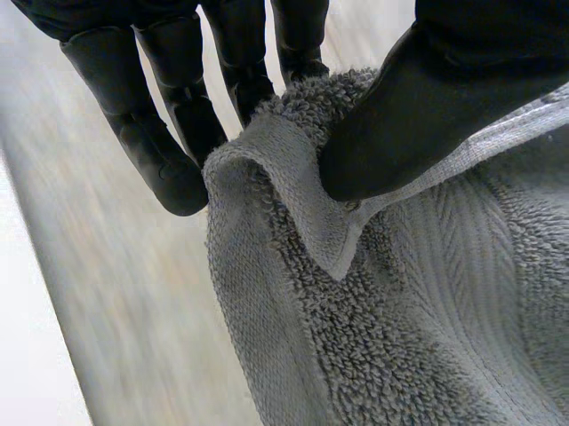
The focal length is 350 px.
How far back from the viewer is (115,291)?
0.517m

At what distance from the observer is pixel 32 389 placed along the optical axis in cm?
42.6

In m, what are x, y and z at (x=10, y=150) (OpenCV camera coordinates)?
(-0.426, -0.102, 0.536)

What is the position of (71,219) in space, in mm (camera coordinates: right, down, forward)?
(-326, 6, 528)

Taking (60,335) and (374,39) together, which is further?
(374,39)

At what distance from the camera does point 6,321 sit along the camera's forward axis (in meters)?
0.443

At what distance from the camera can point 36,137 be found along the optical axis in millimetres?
542

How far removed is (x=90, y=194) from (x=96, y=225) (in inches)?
1.96

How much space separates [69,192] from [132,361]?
0.898 feet

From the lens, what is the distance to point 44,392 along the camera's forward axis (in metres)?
0.431

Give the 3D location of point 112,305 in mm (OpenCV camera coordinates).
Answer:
(-256, 133, 514)

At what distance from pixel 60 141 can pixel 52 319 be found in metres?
0.270

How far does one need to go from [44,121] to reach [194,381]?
0.464 metres

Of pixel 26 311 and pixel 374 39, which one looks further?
pixel 374 39

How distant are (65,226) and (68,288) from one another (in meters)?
0.094

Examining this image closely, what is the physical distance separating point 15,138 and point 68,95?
0.103 metres

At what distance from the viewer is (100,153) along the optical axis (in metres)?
0.544

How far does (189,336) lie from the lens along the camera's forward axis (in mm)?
513

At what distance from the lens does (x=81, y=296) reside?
51.4cm

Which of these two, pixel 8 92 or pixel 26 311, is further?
pixel 8 92

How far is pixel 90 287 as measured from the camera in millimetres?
516
